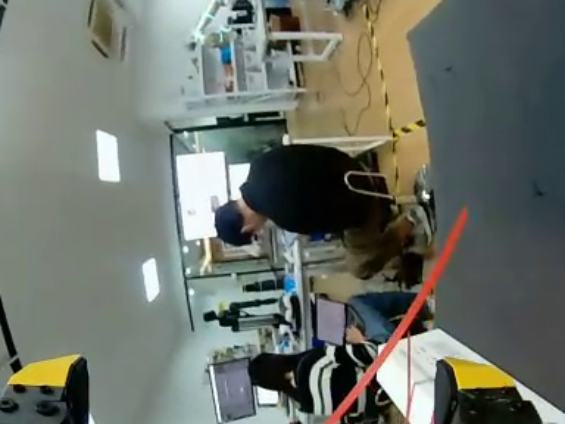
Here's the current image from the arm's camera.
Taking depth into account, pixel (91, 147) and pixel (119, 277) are 1.6 m apart.
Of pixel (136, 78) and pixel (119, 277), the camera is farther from pixel (136, 78).
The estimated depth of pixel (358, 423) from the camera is 1.5 m.
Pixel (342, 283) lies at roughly 3.4 m from the camera.
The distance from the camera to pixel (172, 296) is 5.4 m.
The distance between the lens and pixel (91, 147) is 2.8 m.
